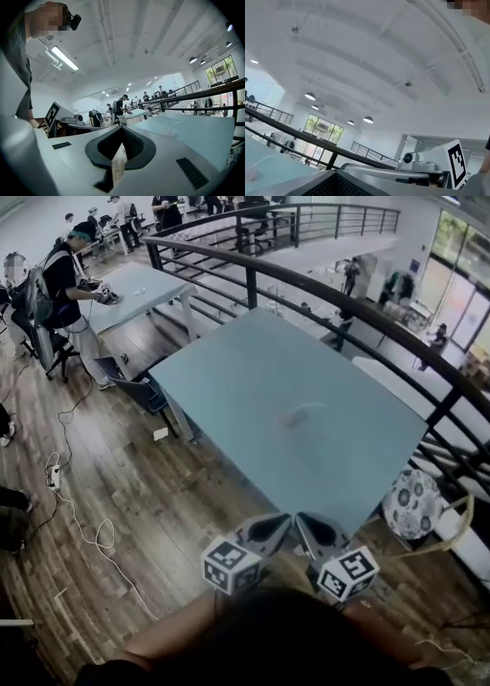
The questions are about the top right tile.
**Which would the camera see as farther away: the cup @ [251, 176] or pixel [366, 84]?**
pixel [366, 84]

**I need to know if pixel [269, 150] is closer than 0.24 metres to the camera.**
no

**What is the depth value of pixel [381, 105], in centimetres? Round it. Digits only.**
563

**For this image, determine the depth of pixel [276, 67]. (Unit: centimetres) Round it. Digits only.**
298

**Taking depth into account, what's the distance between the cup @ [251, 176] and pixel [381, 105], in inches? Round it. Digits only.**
221

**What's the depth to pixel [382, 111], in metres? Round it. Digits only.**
6.27

